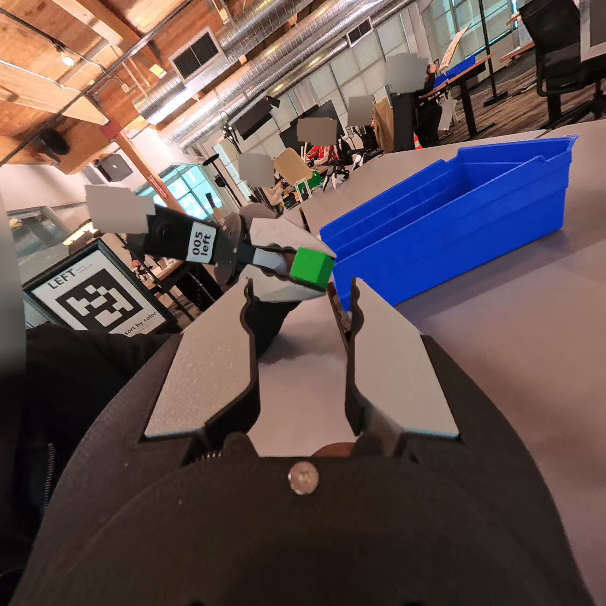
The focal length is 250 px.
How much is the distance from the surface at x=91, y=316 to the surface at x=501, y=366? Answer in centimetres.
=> 93.0 cm
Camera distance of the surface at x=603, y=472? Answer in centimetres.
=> 14.6 cm
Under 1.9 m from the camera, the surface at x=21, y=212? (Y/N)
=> N
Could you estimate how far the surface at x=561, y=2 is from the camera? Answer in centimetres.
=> 162.9 cm
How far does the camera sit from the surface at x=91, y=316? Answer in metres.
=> 0.729 m
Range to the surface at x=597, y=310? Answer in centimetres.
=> 21.7 cm
